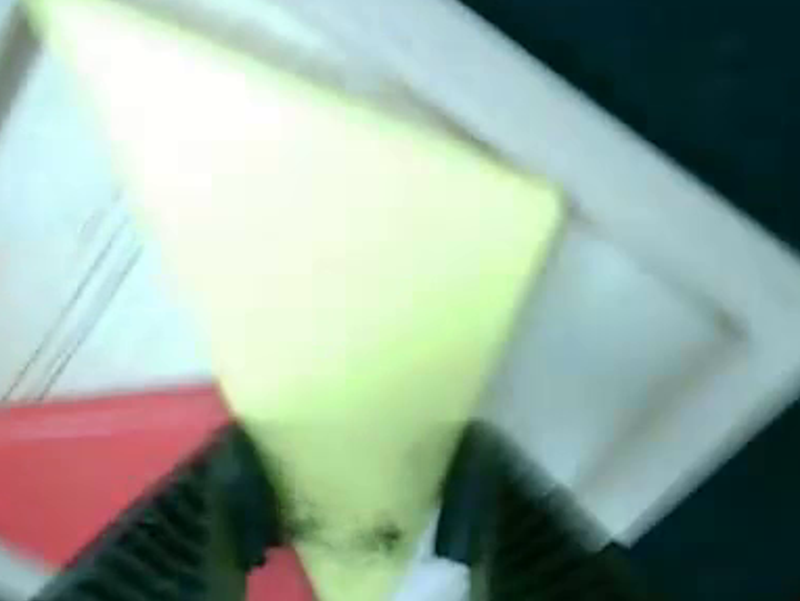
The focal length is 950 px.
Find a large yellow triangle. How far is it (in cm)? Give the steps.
Position in the image: (354, 252)
Opposite edges: (201, 323), (513, 170)
Apparent span = √((513 - 201)² + (323 - 170)²) = 347 px
Physical span ≈ 5.1 cm
Depth = focal length · physical span / apparent span = 950 · 5.1 / 347 = 14.0 cm
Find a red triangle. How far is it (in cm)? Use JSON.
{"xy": [38, 476], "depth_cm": 15.4}
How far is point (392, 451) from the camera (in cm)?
15.0
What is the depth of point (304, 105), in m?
0.124
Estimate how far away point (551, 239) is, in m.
0.133
